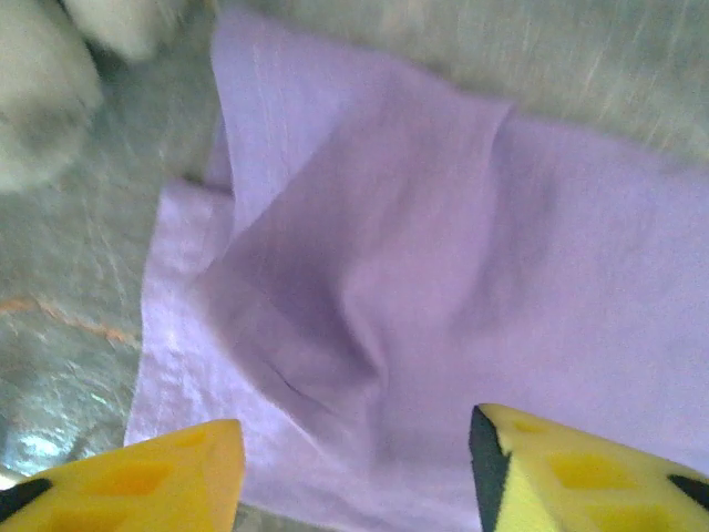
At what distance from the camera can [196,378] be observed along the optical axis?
0.685ft

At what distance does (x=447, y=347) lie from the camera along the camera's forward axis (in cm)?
18.6

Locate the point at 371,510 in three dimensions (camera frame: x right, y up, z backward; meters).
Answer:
(0.012, -0.127, -0.226)

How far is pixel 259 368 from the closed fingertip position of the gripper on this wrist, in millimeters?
94

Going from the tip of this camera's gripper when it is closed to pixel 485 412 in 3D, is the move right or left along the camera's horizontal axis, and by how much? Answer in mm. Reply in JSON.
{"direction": "right", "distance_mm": 26}

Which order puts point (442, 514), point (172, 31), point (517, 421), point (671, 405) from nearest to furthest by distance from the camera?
point (517, 421) → point (172, 31) → point (671, 405) → point (442, 514)

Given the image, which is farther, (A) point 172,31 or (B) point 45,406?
(B) point 45,406

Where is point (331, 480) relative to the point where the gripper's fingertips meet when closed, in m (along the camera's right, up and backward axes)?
(-0.010, -0.074, -0.127)

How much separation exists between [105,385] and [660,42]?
0.886ft

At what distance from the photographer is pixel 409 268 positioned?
0.174m

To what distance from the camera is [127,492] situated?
72mm

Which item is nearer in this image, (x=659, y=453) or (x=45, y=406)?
(x=659, y=453)

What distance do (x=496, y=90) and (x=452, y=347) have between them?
0.335 ft

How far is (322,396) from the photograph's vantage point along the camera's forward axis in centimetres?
18.3

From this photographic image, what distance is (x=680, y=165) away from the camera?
0.149 m

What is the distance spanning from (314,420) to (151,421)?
0.095 meters

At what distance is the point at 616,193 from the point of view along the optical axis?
155 millimetres

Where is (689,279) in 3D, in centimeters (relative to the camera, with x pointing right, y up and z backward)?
(12.9, -0.5, -16.3)

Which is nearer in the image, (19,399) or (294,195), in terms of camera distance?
(294,195)

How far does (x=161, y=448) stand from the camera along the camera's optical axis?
0.246 feet

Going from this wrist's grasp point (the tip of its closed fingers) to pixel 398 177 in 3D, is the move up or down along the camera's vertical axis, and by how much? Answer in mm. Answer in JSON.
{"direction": "up", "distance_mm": 68}

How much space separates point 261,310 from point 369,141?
0.259 feet

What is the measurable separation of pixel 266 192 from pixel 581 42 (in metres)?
0.120

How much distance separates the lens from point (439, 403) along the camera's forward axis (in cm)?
19.6

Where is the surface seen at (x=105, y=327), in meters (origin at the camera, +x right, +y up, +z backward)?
(-0.115, -0.029, -0.205)

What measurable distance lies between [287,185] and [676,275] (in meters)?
0.152

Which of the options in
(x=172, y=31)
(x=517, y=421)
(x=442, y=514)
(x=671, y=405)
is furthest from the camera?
(x=442, y=514)
